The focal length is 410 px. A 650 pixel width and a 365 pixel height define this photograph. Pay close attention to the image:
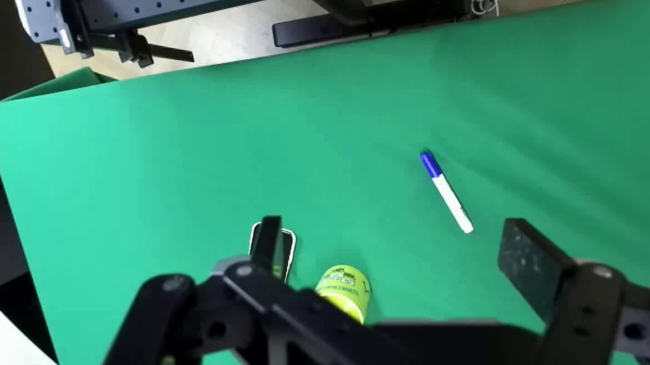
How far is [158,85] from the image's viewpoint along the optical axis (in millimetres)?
647

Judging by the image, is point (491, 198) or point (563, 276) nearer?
point (563, 276)

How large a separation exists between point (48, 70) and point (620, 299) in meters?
2.15

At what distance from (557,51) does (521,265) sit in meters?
0.47

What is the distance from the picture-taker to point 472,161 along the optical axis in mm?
572

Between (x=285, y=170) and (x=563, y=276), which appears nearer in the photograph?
(x=563, y=276)

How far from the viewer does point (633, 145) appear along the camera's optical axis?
52.5 centimetres

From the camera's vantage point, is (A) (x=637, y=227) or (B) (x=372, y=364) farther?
(A) (x=637, y=227)

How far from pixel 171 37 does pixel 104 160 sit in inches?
39.27

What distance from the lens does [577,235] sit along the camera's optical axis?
22.30 inches

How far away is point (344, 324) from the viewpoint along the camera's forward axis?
3.42 inches

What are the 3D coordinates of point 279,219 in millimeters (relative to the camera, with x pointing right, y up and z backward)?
(-17, -14, -150)

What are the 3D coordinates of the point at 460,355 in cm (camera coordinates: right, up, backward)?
(2.9, -3.7, -8.7)

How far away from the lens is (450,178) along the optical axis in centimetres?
58.4

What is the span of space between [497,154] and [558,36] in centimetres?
16.2

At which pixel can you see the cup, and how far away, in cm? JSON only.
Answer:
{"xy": [345, 282], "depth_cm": 59.9}

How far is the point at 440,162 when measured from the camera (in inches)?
22.90

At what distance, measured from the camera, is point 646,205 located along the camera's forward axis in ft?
1.77
